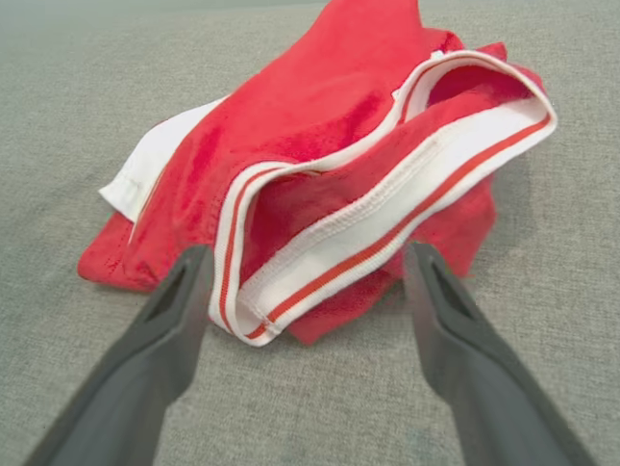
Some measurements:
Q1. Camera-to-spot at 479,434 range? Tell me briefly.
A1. About 0.072m.

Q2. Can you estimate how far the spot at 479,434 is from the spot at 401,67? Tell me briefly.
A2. About 0.179m apart.

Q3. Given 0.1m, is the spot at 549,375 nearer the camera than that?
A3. No

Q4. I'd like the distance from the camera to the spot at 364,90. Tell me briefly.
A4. Roughly 0.199m from the viewpoint.

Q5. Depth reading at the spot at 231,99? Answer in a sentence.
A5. It's roughly 0.218m from the lens.

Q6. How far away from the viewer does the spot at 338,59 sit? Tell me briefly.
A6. 0.222m from the camera.

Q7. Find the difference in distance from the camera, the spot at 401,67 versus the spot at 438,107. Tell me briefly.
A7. Around 0.043m deeper.

